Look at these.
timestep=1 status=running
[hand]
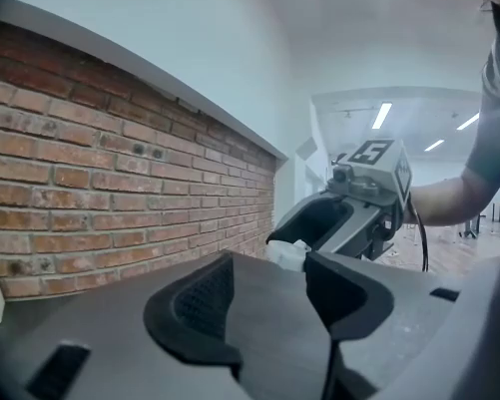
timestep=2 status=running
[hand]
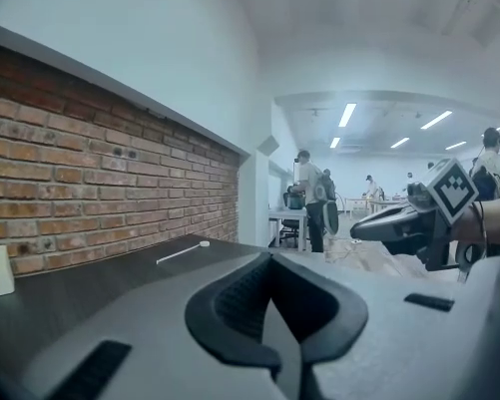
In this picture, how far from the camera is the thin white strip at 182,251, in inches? 27.8 in
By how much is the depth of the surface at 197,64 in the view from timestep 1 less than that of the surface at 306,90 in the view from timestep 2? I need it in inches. 34.6 in
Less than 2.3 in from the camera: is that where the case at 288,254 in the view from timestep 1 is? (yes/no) no
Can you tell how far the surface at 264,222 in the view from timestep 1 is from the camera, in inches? 48.9 in
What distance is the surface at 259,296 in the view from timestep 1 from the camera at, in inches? 17.6 in
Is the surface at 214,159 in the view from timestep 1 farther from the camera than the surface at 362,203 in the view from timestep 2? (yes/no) no
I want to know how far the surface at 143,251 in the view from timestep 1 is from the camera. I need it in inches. 19.0 in
